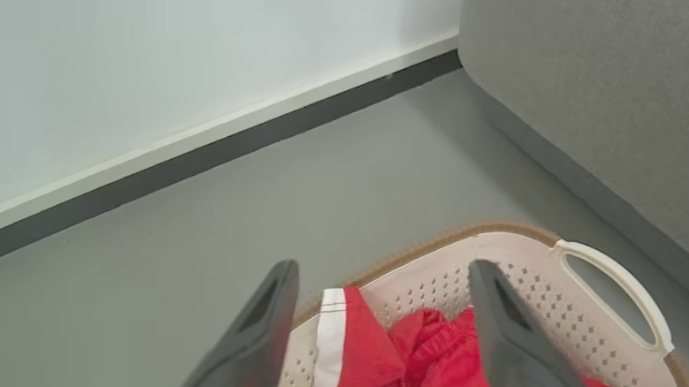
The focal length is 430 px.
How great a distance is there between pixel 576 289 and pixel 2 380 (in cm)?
60.9

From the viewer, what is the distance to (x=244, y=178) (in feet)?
2.123

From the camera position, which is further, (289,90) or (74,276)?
(289,90)

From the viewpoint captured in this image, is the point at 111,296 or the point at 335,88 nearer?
the point at 111,296

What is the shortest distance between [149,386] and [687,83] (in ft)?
1.899

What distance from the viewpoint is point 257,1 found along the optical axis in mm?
559

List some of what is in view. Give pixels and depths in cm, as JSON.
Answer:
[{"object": "clothing", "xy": [424, 383], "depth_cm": 34.4}, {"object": "basket", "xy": [615, 282], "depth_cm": 32.9}]

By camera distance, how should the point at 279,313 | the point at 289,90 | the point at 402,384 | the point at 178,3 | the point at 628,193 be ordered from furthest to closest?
the point at 289,90
the point at 178,3
the point at 628,193
the point at 402,384
the point at 279,313

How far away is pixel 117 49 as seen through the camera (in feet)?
1.707

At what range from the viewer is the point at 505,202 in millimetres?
567

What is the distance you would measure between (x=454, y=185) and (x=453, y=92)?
0.668 feet

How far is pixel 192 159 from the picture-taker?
0.636 meters

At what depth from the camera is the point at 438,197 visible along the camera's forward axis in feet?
1.929

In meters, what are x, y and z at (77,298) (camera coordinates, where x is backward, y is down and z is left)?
(-0.533, 0.129, 0.327)

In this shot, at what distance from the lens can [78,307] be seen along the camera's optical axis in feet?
1.721

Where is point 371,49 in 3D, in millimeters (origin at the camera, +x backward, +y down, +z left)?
(-670, -212, -45)

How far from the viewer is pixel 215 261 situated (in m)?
0.552

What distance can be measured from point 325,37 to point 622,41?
379mm
